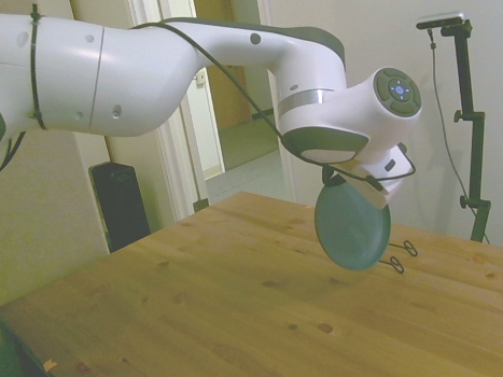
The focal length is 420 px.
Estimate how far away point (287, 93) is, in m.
0.533
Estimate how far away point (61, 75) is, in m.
0.367
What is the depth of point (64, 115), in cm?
38.4
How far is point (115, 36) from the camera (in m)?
0.400
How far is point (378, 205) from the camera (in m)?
0.694
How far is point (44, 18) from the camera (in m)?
0.381
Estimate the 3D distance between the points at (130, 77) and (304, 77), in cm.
21.1
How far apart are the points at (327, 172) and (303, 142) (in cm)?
26.5
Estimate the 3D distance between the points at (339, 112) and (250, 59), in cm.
13.7
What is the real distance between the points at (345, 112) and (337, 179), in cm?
27.3
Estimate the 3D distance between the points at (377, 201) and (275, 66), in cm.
28.4
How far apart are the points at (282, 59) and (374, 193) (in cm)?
26.9
